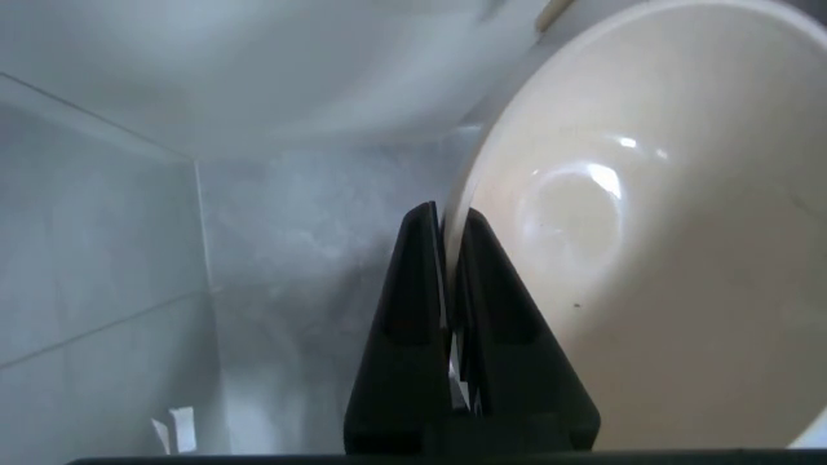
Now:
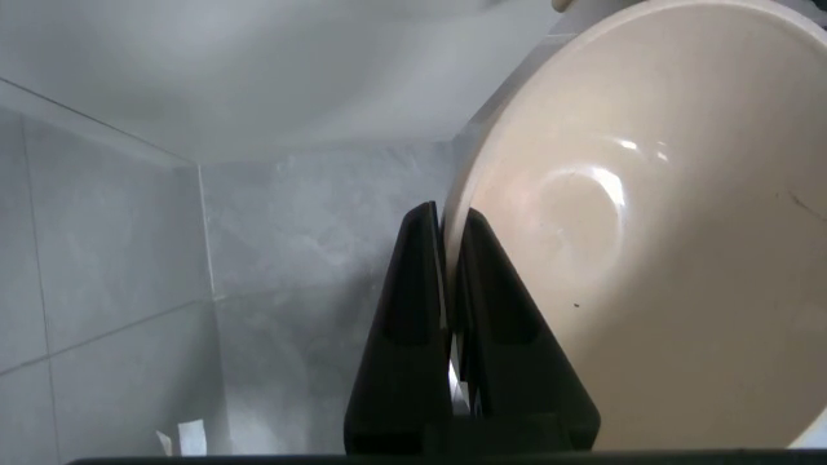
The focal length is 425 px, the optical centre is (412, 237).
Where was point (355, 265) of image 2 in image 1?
[349, 259]
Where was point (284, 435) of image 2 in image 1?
[279, 423]
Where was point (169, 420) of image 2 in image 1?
[164, 406]
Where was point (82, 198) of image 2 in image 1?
[81, 196]
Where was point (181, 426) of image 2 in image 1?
[176, 415]
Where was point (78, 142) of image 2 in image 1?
[77, 142]
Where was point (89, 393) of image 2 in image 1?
[91, 382]
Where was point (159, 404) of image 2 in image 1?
[158, 393]
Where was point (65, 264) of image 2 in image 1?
[66, 260]
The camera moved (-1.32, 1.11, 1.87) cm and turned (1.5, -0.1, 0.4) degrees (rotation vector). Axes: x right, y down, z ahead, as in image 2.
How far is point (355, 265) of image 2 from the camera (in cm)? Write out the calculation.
Same point in image 1: (349, 259)
Lens distortion: small
Without the rotation = (349, 259) rotated by (-1.5, 0.1, -0.4) degrees = (350, 271)
Shift in y = 271 - 265 = 6 px, too small to triangulate
Depth by eye ≈ 78.5 cm
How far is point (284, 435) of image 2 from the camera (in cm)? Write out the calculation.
Same point in image 1: (279, 423)
Lens distortion: small
Without the rotation = (279, 423) rotated by (-1.5, 0.1, -0.4) degrees = (280, 437)
Shift in x = 280 - 284 = -4 px, too small to triangulate
Depth by eye ≈ 78.9 cm
